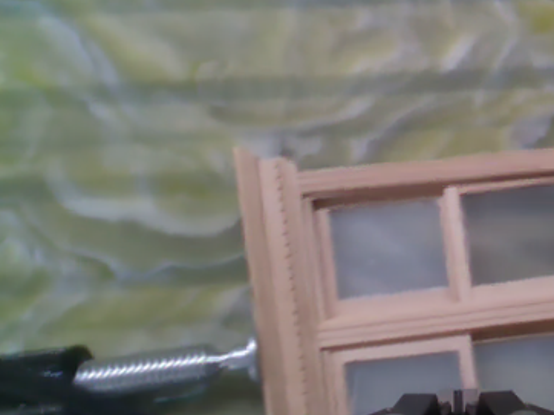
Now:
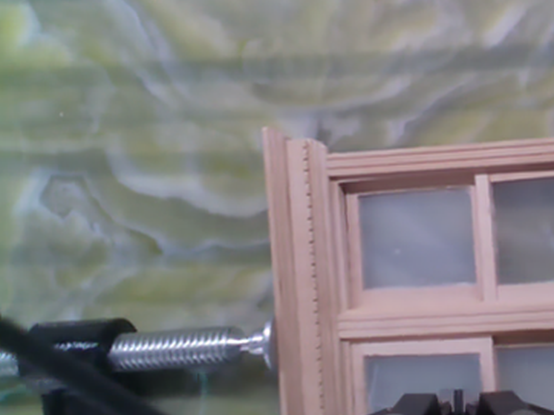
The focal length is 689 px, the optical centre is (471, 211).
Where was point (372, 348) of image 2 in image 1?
[353, 354]
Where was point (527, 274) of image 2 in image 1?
[497, 275]
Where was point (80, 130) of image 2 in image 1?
[13, 156]
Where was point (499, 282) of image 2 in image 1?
[473, 284]
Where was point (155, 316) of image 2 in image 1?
[111, 342]
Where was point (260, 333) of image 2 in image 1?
[243, 347]
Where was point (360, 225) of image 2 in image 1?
[332, 239]
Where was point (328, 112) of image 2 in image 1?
[290, 132]
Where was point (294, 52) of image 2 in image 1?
[254, 75]
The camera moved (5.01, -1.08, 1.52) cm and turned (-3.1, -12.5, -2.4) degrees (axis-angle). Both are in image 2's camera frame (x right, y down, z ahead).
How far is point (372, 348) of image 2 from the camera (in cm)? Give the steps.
In image 1: (353, 354)
Lens distortion: small
Corrected for the turn = (353, 354) rotated by (3.1, 12.5, 2.4) degrees = (500, 312)
Parallax in x = 500 - 372 = 128 px
Pixels from centre = 500 - 471 = 29 px
Depth = (focal length * move right - pixels from centre * move ahead) / parallax = (689 * 5.01 - 29 * 1.52) / 128 = (3451.89 - 44.08) / 128 = 3407.81 / 128 = 26.6 cm
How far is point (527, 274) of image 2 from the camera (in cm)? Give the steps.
In image 1: (497, 275)
Lens distortion: small
Corrected for the turn = (497, 275) rotated by (3.1, 12.5, 2.4) degrees = (649, 243)
Parallax in x = 649 - 527 = 122 px
Pixels from centre = 649 - 471 = 178 px
Depth = (focal length * move right - pixels from centre * move ahead) / parallax = (689 * 5.01 - 178 * 1.52) / 122 = (3451.89 - 270.56) / 122 = 3181.33 / 122 = 26.1 cm
